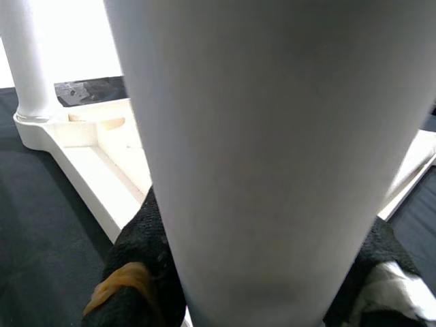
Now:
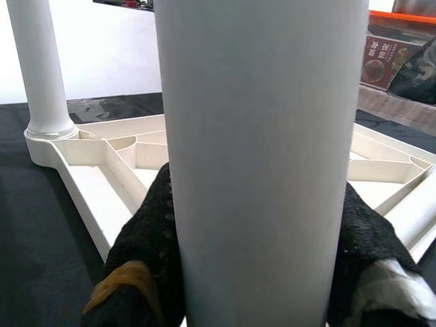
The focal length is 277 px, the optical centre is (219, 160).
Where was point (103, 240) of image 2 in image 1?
[104, 215]
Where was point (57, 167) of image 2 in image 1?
[50, 149]
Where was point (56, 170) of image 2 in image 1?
[48, 153]
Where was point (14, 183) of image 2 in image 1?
[9, 167]
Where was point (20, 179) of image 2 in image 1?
[14, 163]
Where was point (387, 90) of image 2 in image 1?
hidden
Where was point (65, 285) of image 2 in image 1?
[72, 254]
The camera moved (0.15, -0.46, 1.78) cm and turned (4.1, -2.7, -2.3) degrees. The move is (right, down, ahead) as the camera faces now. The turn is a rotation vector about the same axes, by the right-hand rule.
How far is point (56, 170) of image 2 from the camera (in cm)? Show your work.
Same point in image 1: (48, 153)
Lens distortion: small
Corrected for the turn = (48, 153) rotated by (-4.1, 2.7, 2.3) degrees = (66, 166)
Disparity in x = 66 - 56 = 10 px
Pixels from centre = 66 - 219 = -153 px
Depth = (focal length × move right - pixels from centre × move ahead) / disparity = (277 × 0.15 - (-153) × 1.78) / 10 = (41.55 - (-272.34)) / 10 = 313.89 / 10 = 31.4 cm
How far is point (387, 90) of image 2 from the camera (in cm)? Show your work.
Same point in image 1: hidden, so can't triangulate
Depth ≈ 89.9 cm
